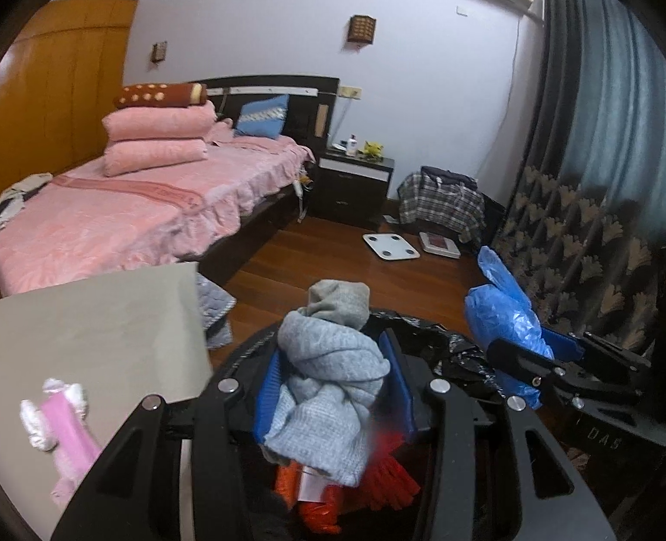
(1) What is the true 3D distance from the spot at (349, 189) to the spot at (279, 196)?
Solution: Roughly 50 cm.
(2) How far is the spot at (311, 193) to the spot at (272, 218)?
Solution: Roughly 47 cm.
(3) 58 cm — is the spot at (249, 277) closer than that to the camera? (yes/no)
Solution: No.
(4) How much greater is the camera distance to the spot at (349, 189) than to the spot at (272, 218)?
Solution: Roughly 27 cm.
(5) how far away is the spot at (311, 193) from the camera in this shot
Solution: Roughly 177 cm.
